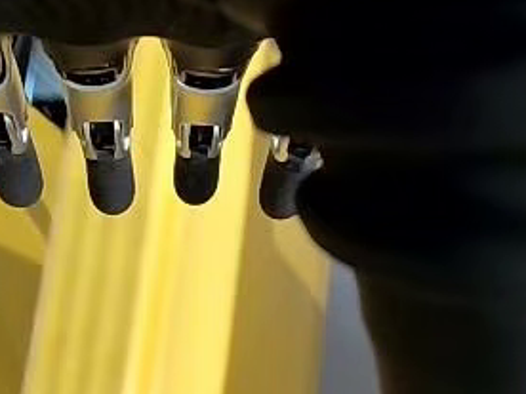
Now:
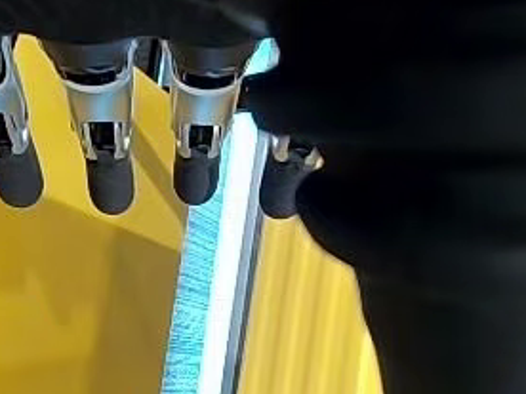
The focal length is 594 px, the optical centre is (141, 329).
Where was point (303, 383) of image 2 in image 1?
[82, 376]
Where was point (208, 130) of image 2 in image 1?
on the gripper
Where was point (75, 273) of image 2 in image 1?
out of view
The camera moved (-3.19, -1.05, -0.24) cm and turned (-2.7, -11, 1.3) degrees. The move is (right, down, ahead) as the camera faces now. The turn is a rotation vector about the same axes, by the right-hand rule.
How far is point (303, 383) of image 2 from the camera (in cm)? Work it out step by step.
Same point in image 1: (82, 376)
Lens distortion: small
With the camera's turn undone = (82, 376) rotated by (2.7, 11, -1.3) degrees = (197, 348)
Parallax in x = 197 - 303 = -106 px
Pixels from centre = 197 - 141 = 56 px
Depth = (focal length * move right - pixels from centre * move ahead) / parallax = (594 * (-3.19) - 56 * (-0.24)) / (-106) = (-1894.86 - (-13.44)) / (-106) = -1881.42 / (-106) = 17.7 cm
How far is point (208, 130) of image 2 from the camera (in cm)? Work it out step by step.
Same point in image 1: it moves with the camera, so can't triangulate
Estimated depth ~ 15.5 cm
